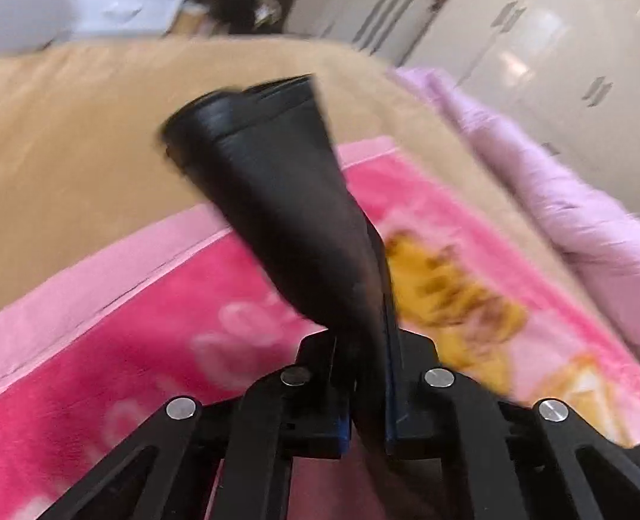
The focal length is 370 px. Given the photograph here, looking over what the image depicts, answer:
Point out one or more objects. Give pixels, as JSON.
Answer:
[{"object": "sleeve", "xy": [295, 208]}]

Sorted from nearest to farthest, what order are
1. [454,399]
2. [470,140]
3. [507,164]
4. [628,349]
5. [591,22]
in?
[454,399], [628,349], [507,164], [470,140], [591,22]

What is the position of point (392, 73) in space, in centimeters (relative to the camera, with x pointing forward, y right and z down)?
(125.0, 26.6, -71.0)

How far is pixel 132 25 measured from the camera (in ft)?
3.234

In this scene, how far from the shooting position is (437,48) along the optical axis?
6.845 feet

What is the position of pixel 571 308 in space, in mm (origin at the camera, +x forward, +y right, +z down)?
(559, 457, 104)

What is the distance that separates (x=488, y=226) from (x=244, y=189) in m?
0.645

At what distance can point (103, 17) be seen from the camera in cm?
86.0

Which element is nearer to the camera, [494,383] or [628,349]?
[494,383]

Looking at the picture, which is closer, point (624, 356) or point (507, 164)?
point (624, 356)

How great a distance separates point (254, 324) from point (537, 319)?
40.6 cm

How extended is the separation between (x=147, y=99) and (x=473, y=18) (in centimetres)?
237.1

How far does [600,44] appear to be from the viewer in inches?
62.20

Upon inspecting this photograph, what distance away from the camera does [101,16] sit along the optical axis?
2.792ft

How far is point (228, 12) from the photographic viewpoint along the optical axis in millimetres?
1231

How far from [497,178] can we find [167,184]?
97.3 cm

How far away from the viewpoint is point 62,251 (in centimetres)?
21.4

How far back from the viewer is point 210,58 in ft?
1.771
